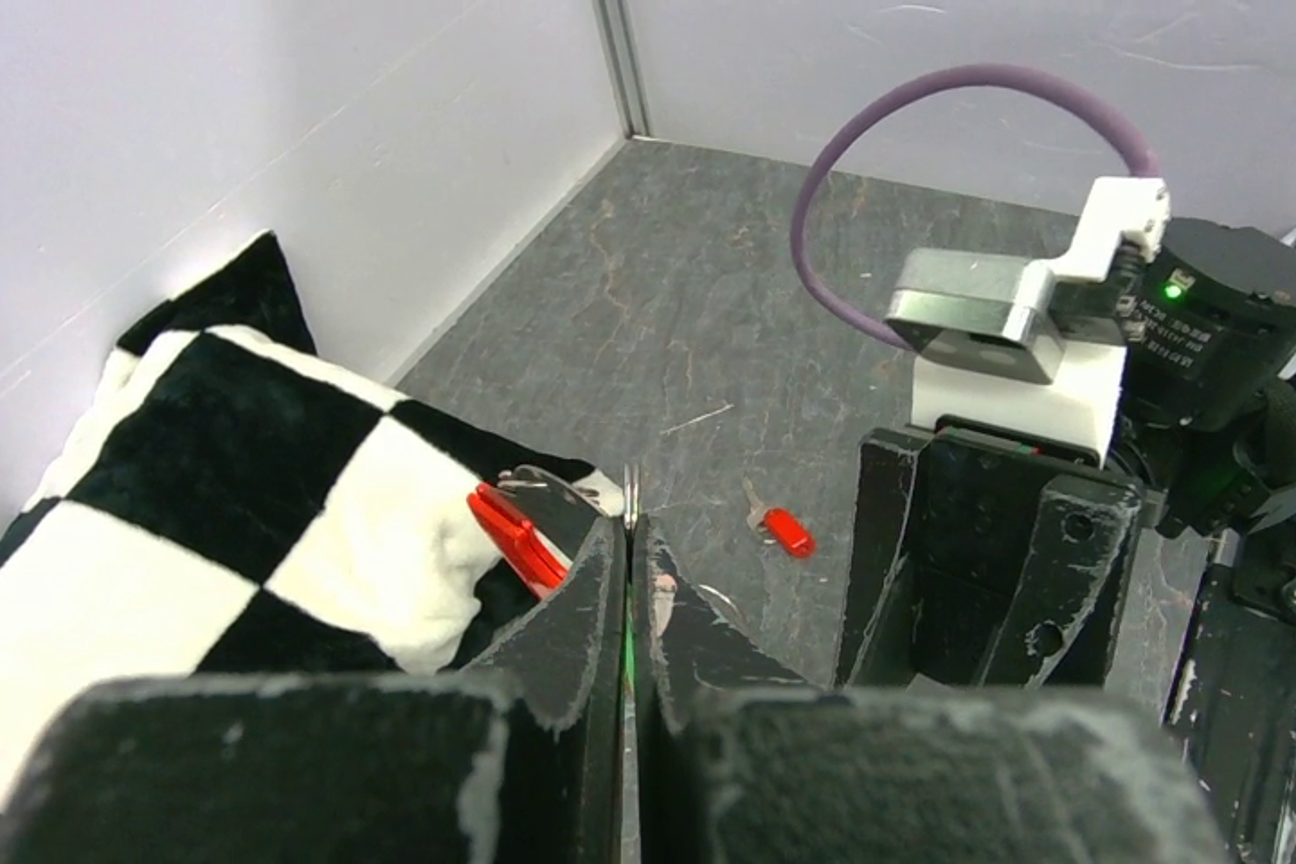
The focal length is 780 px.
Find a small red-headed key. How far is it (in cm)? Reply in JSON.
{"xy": [769, 517], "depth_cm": 61.2}
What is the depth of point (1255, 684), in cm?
47.7
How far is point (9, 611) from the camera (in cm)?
44.1
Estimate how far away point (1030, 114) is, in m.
0.750
